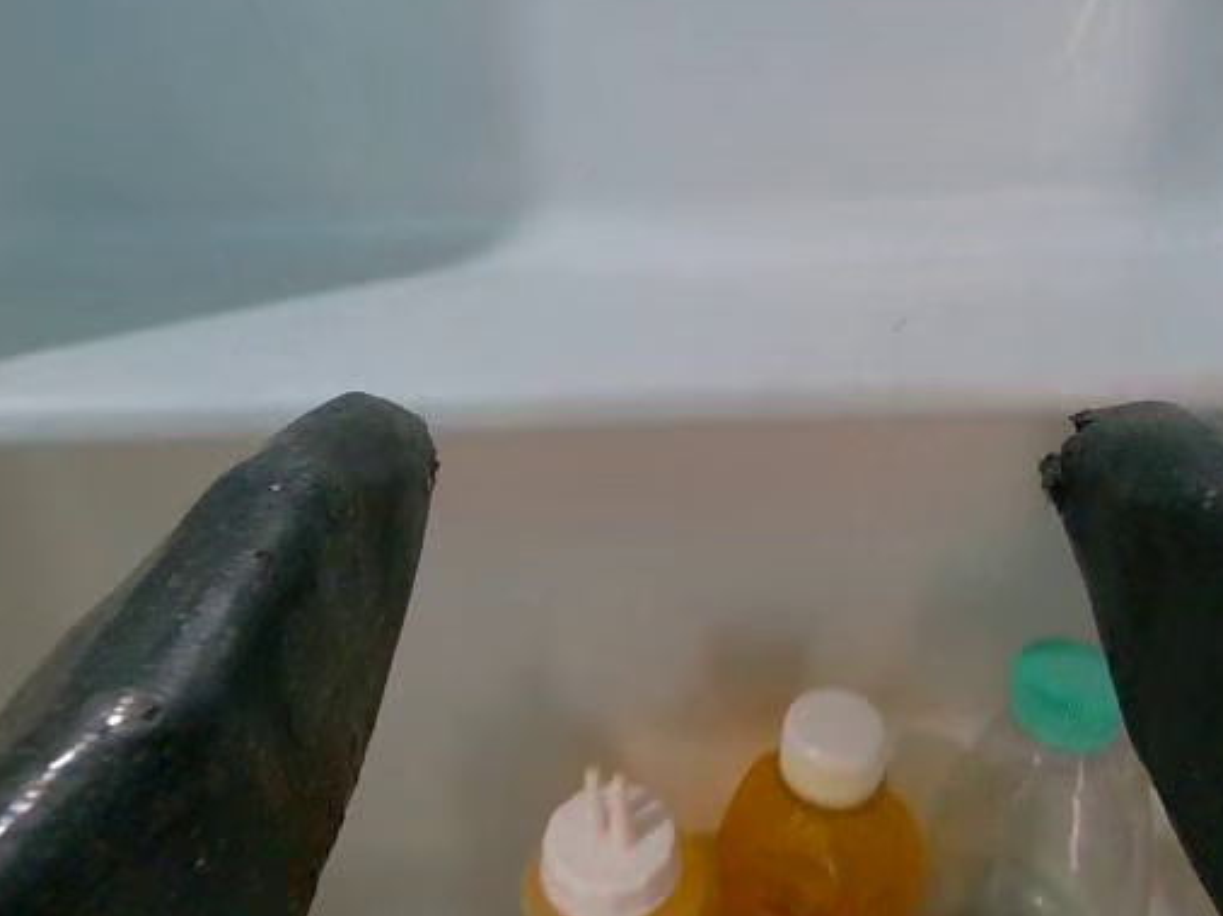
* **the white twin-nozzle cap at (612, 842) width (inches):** 1.5
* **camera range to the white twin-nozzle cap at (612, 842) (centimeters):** 25.2
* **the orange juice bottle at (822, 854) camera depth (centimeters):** 25.8
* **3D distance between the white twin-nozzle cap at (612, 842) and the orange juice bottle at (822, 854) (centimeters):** 5.6
